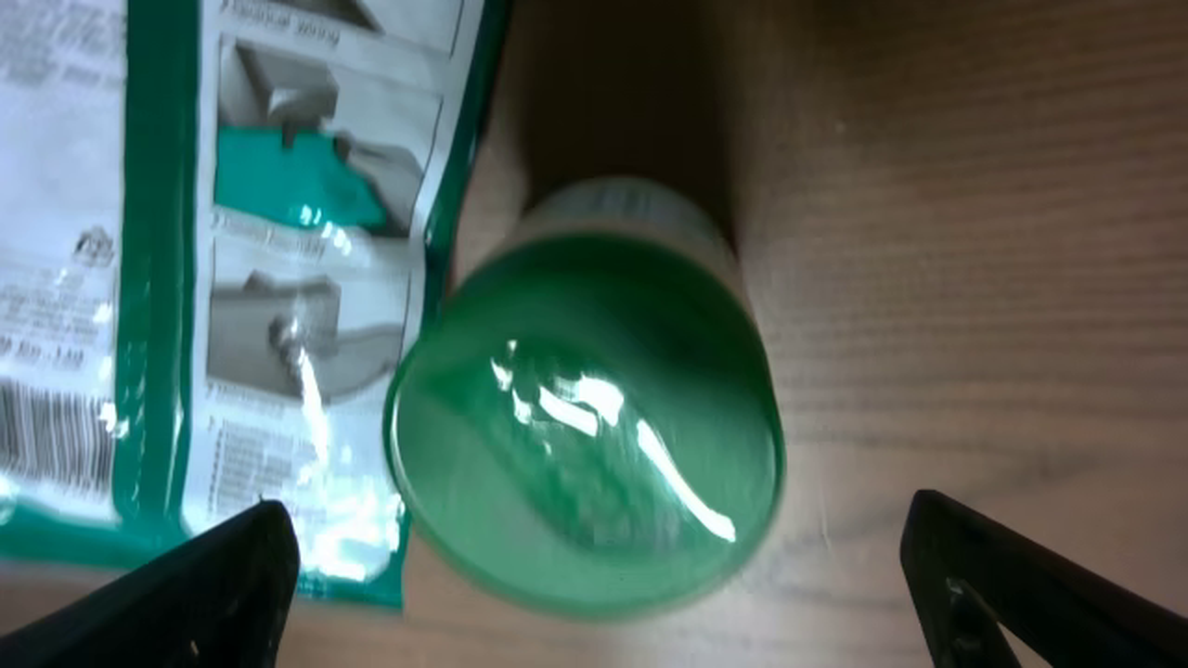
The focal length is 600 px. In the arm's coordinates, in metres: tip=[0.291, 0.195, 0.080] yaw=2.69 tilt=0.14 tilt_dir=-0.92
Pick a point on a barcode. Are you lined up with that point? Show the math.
Barcode: at (56, 436)
Going straight down, the gripper lands at: (591, 532)
Gap right in the image ≈ -0.156 m
Gap up in the image ≈ -0.021 m (measured in the arm's xy plane; from this camera angle, the point appears above the landing spot)
Image right, in the arm's axes = (cos(yaw), sin(yaw)) = (cos(2.69), sin(2.69)) = (-0.900, 0.436)
Image up, in the arm's axes = (-sin(yaw), cos(yaw)) = (-0.436, -0.900)
Move = gap right · image right + gap up · image up = -0.156 · (-0.900, 0.436) + (-0.021) · (-0.436, -0.900) = (0.150, -0.049) m
Target = tip + move = (0.291, 0.195) + (0.150, -0.049) = (0.441, 0.146) m
Distance to move = √(0.150² + (-0.049)²) = 0.158 m
Lined up (within 0.02 m)? 0.158 ≥ 0.02, so no
